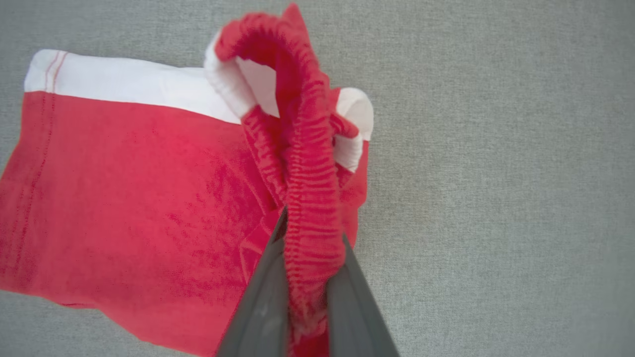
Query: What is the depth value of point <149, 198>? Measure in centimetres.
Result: ~15.4 cm
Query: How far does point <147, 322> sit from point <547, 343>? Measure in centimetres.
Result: ~29.8 cm
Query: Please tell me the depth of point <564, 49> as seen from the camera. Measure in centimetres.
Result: ~17.5 cm
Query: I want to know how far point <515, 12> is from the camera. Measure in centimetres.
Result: ~17.3 cm
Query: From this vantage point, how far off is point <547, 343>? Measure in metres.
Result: ~0.181 m
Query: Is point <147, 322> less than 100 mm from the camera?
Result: no
